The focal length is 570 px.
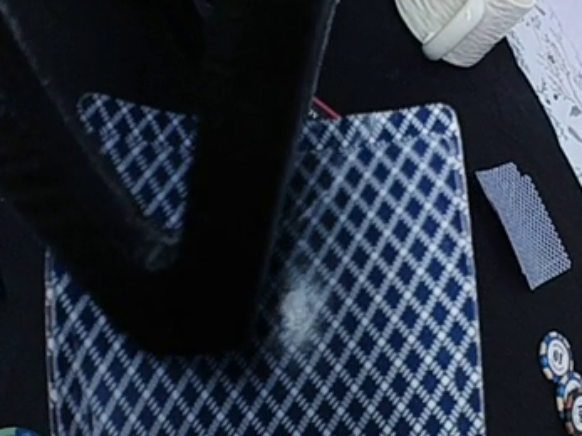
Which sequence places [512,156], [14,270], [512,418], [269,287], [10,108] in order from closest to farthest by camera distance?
[10,108] → [269,287] → [14,270] → [512,418] → [512,156]

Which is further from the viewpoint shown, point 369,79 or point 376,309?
point 369,79

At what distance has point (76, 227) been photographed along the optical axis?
0.202 ft

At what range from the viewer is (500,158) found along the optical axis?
444mm

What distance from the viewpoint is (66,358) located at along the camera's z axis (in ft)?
0.216

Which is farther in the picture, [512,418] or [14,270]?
[512,418]

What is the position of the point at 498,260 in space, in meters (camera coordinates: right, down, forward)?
(0.150, 0.032, 0.394)

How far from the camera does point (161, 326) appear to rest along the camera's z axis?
0.222 ft

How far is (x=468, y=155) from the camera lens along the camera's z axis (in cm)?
42.3

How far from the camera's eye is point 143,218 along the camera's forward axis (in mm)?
66

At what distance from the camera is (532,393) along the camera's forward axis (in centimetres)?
36.0

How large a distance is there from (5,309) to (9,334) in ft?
0.036

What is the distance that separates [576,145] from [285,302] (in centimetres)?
54.9

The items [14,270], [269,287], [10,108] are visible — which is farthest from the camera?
[14,270]

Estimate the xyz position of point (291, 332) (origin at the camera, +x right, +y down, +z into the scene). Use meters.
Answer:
(0.000, 0.015, 0.074)

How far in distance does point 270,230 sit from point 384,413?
0.030m

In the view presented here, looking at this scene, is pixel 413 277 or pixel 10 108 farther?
pixel 413 277

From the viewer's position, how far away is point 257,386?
0.070 meters

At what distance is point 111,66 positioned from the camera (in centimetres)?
29.8

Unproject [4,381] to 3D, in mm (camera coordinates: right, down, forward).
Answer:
(-119, 70, 212)

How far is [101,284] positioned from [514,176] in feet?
1.400

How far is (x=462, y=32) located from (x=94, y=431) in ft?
1.303

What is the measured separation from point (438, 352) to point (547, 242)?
393 mm
